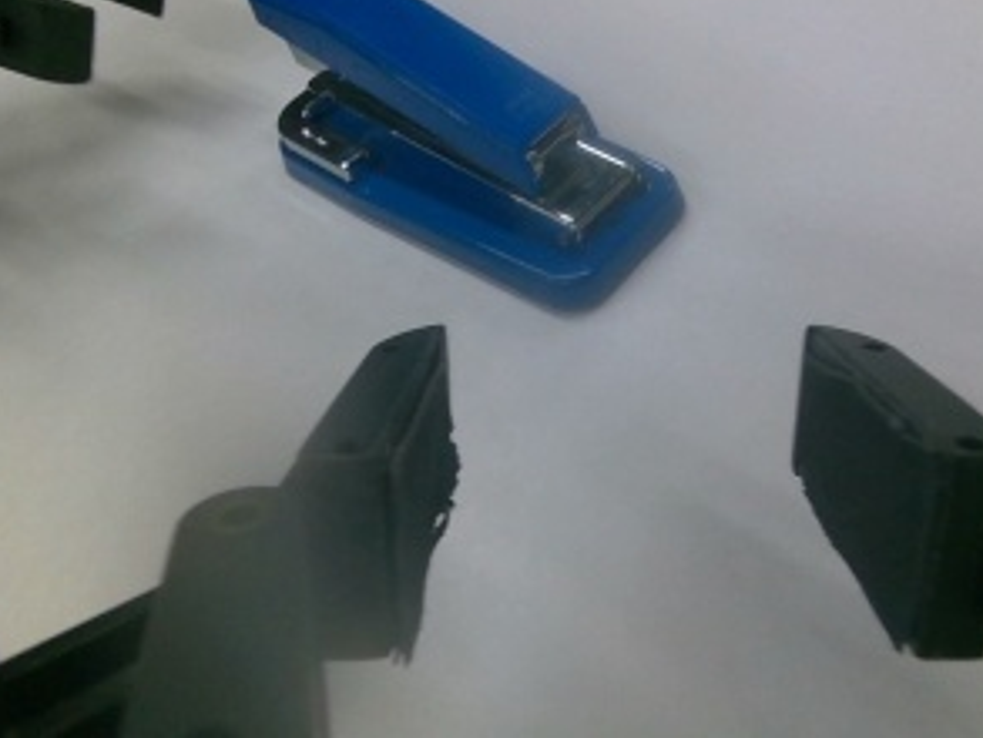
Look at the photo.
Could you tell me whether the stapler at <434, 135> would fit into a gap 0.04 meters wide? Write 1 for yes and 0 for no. 0
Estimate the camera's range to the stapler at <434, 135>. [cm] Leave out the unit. 19.5
